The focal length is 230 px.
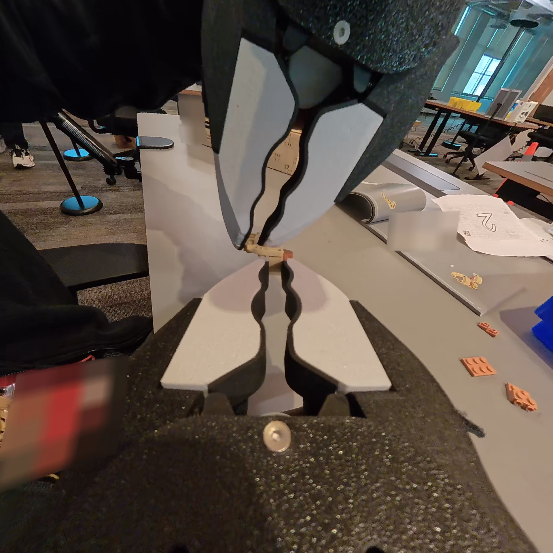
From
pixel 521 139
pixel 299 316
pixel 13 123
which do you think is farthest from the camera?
pixel 521 139

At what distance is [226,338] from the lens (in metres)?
0.077

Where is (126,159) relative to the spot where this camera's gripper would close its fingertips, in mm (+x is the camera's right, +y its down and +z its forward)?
(-323, -242, 354)

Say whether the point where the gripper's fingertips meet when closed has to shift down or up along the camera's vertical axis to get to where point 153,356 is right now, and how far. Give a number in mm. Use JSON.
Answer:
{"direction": "down", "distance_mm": 34}

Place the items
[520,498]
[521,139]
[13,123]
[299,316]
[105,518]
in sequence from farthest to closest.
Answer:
1. [521,139]
2. [13,123]
3. [520,498]
4. [299,316]
5. [105,518]

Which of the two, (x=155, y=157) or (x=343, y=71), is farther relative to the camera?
(x=155, y=157)

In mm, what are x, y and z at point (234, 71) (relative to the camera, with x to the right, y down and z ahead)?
(-16, -79, 89)

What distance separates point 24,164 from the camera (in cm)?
194.0

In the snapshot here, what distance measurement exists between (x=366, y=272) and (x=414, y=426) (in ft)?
0.803

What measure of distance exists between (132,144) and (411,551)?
10.269ft

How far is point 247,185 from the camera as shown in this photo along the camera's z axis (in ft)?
0.376

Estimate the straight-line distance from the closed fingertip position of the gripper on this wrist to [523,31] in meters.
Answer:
7.977

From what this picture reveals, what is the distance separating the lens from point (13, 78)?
0.195 metres

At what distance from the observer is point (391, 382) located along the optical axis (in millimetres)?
65

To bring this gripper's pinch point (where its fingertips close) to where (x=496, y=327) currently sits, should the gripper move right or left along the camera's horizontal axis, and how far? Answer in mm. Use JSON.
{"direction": "right", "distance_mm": 237}

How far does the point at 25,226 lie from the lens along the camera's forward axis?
1.444 meters

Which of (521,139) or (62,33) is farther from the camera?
(521,139)

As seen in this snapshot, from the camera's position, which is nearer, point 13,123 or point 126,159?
point 13,123

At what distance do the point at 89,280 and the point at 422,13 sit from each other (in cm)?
42.7

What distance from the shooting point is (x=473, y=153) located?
4.045 meters

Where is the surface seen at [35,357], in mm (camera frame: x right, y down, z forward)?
(-194, 65, 187)

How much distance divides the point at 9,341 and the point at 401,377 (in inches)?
10.20

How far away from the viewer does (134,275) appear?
0.367 metres

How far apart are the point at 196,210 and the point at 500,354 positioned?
0.385 metres

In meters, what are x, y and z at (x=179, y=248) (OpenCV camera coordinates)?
(-0.111, -0.033, 0.267)

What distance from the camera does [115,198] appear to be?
1.807m

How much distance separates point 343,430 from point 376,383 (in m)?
0.019
